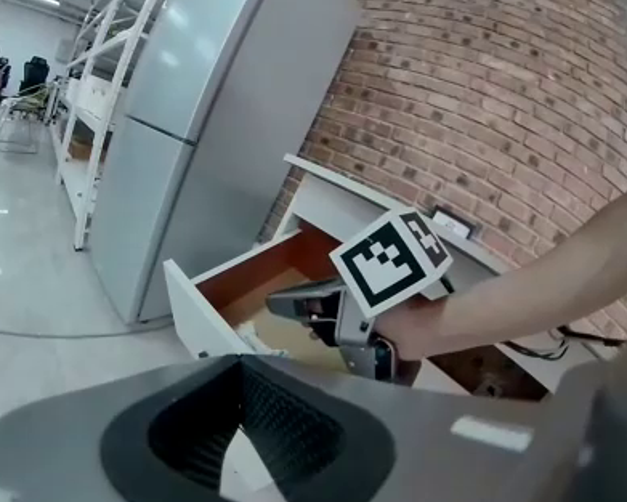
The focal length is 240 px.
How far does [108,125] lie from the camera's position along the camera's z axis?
68.0 cm

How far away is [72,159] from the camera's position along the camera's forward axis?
116.3cm

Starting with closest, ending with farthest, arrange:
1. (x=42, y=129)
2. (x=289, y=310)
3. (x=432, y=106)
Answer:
(x=289, y=310), (x=432, y=106), (x=42, y=129)

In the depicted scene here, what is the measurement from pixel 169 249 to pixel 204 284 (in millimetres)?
422

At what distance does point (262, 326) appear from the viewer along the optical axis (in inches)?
15.97

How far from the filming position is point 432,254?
0.648 feet

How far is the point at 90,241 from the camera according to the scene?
760 millimetres

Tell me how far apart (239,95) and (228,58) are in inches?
4.27

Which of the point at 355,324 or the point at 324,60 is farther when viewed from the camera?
the point at 324,60

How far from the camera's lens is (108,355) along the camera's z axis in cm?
53.2

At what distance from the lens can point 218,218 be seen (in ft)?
2.534

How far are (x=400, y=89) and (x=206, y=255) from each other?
3.248ft

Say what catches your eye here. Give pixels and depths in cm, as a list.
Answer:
- drawer [241,289]: 42.0 cm
- grey fridge [196,89]: 46.6 cm

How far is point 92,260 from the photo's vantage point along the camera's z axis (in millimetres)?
779

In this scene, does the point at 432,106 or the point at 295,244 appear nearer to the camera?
the point at 295,244

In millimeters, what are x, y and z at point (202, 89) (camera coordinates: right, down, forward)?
(-241, -390, 461)

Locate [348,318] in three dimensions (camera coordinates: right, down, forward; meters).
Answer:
(0.033, 0.060, 0.219)

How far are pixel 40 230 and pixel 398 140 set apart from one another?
167.0 centimetres
